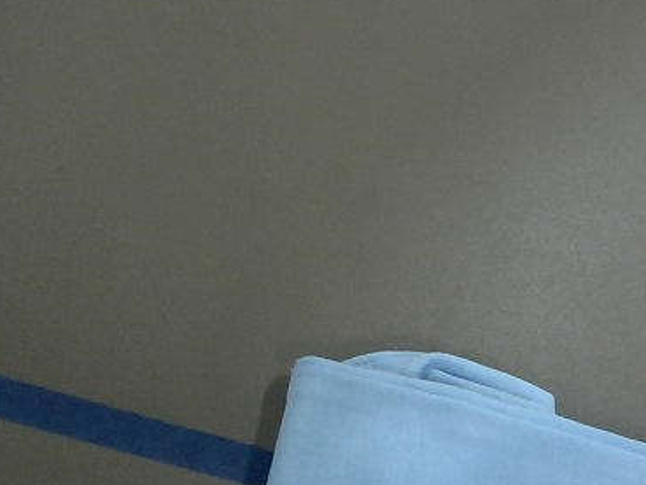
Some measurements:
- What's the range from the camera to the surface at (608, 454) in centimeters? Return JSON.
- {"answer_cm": 23.9}
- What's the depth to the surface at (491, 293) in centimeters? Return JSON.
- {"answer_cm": 26.3}
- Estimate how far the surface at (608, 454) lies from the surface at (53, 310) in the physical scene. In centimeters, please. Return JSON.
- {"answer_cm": 16.5}
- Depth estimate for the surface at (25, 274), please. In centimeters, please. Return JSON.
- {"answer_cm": 23.5}
